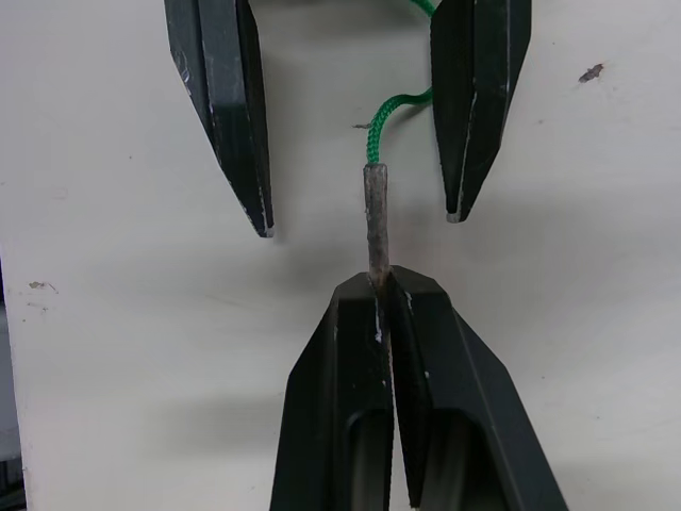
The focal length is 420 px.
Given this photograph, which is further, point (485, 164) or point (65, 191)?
point (65, 191)

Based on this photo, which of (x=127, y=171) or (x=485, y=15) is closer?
(x=485, y=15)

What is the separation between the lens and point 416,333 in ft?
0.232

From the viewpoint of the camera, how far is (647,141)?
0.362 feet

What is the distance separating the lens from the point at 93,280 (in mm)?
109

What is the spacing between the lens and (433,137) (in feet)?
0.361

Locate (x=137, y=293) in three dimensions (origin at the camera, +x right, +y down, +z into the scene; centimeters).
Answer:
(-5.3, 1.1, 10.8)

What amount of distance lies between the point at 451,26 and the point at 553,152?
44 mm

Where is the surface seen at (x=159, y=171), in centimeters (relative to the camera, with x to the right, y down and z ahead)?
(-4.8, -2.1, 11.1)

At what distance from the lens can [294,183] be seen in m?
0.109

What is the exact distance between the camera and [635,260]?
4.22 inches

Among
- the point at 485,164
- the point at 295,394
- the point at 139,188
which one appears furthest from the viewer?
the point at 139,188

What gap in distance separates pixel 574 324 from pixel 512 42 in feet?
0.228

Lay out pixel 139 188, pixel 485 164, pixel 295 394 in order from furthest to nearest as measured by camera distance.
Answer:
pixel 139 188 → pixel 485 164 → pixel 295 394

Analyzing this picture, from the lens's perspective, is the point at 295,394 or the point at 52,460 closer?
the point at 295,394

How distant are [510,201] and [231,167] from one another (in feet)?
0.231

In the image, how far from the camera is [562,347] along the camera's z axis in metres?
0.105

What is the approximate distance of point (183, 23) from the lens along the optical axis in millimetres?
81

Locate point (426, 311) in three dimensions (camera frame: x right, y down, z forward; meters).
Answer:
(0.016, 0.011, 0.076)

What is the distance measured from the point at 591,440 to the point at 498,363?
0.058m

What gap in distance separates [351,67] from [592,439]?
0.114 meters

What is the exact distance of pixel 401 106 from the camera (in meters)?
0.111
